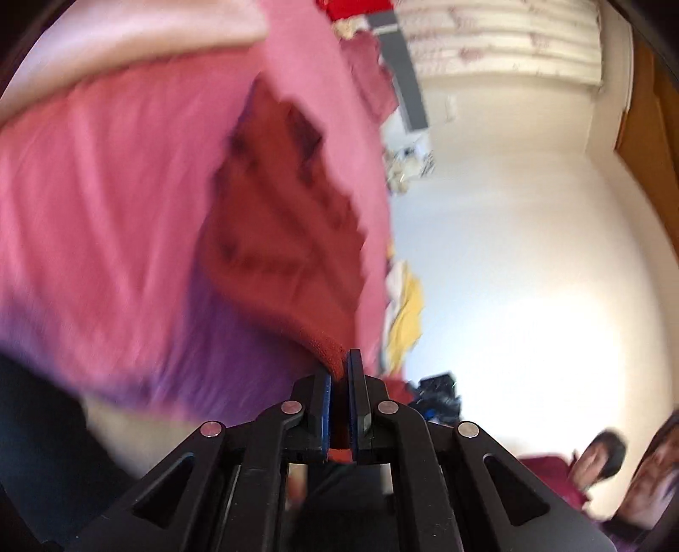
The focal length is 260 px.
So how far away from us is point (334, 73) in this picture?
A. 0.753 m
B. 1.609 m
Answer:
A. 0.753 m
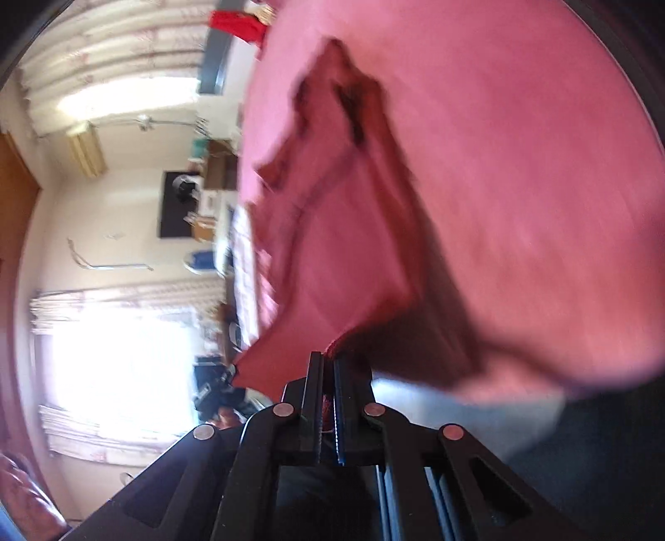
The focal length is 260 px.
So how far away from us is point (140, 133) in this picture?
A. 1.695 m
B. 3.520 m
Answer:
A. 1.695 m
